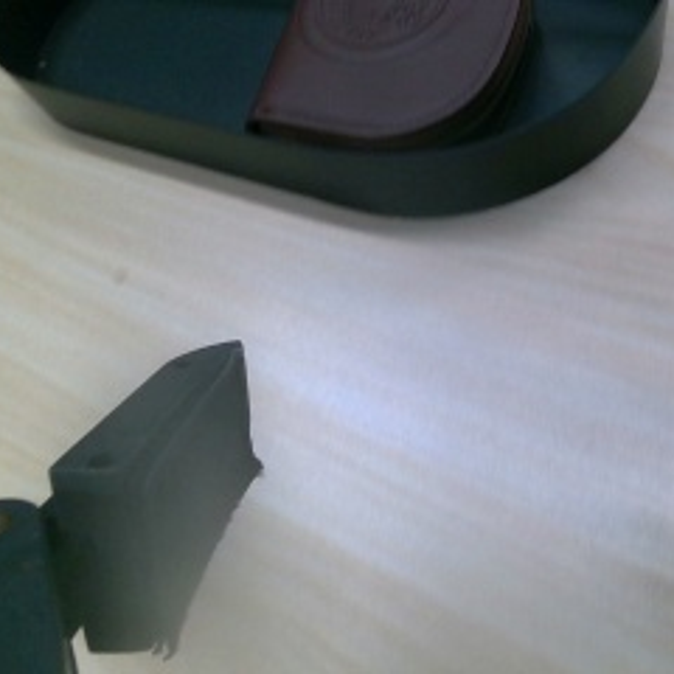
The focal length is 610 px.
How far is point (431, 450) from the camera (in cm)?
16.4
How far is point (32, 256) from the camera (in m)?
0.234
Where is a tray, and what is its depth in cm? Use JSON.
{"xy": [139, 68], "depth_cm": 27.4}
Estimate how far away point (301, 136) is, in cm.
19.6
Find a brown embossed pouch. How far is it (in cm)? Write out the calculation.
Position in the image: (391, 71)
Endpoints: (268, 74), (512, 74)
Apparent size = 512 − 268 = 244 px
Physical size ≈ 8.2 cm
Depth = focal length × physical size ÷ apparent size = 610 × 8.2 ÷ 244 = 20.5 cm
